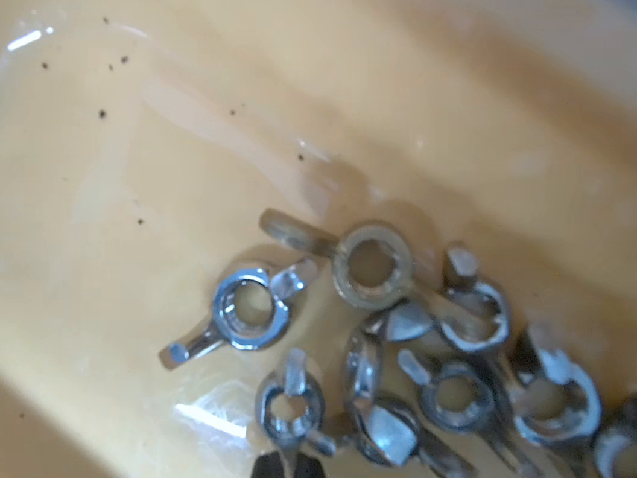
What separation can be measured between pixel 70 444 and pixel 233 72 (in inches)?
4.29

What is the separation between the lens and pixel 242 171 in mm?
101

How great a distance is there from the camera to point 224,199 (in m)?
0.103

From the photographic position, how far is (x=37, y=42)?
104 millimetres

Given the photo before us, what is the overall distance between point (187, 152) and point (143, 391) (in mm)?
63

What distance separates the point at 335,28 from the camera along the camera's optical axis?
10.0 centimetres

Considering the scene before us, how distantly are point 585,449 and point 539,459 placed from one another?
1.0 centimetres

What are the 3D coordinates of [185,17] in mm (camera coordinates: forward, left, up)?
(101, 34, 51)

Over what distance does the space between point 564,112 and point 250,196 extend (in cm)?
7.3

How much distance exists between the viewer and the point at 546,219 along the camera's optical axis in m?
0.096

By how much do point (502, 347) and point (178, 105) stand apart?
9.4cm

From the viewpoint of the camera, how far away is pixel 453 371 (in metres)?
0.095

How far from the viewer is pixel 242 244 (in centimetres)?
10.3

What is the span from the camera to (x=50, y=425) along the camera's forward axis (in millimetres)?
114

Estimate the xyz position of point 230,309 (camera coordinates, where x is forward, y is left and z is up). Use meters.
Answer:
(0.101, 0.023, -0.017)

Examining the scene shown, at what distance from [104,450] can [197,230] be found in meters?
0.067

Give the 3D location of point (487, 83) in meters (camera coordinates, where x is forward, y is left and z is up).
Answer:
(0.096, -0.037, 0.032)

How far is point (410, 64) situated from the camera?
0.322 feet
